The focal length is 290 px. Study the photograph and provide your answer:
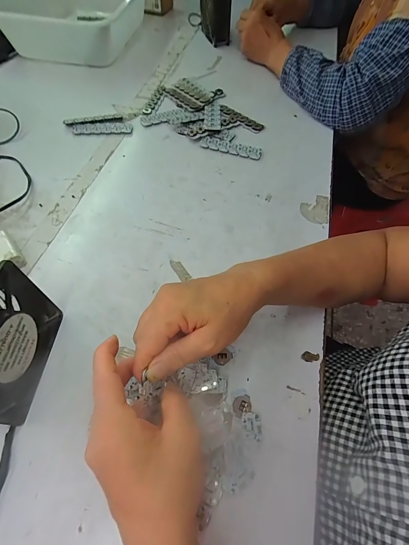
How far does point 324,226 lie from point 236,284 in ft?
0.791

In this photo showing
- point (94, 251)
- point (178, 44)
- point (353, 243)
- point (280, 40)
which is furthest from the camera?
point (178, 44)

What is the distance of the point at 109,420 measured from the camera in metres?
0.186

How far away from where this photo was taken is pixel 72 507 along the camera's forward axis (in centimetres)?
24.6

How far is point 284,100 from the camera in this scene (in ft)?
1.955

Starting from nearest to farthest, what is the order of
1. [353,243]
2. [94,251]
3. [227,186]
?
1. [353,243]
2. [94,251]
3. [227,186]

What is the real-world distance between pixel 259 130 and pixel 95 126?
0.302m

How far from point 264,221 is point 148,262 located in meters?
0.179

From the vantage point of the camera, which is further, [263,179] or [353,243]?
[263,179]

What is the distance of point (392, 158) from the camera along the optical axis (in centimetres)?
66.0

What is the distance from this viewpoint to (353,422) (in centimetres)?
27.8

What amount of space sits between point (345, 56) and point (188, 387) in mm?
767

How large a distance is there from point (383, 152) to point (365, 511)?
0.685 m

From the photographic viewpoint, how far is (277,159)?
19.62 inches

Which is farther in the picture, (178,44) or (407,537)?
(178,44)

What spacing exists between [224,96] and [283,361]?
545 mm

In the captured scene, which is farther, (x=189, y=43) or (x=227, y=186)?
(x=189, y=43)

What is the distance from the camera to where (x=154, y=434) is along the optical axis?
194 millimetres

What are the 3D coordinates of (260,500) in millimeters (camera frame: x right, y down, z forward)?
(48, 194, 243)

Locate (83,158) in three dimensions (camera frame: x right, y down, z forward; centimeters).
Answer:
(-20.7, -19.6, 48.9)

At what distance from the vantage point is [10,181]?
0.452 meters

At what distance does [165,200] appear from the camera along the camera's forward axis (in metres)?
0.433

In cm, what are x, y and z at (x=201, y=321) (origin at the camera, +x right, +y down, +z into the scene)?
(-0.2, 3.8, 22.3)
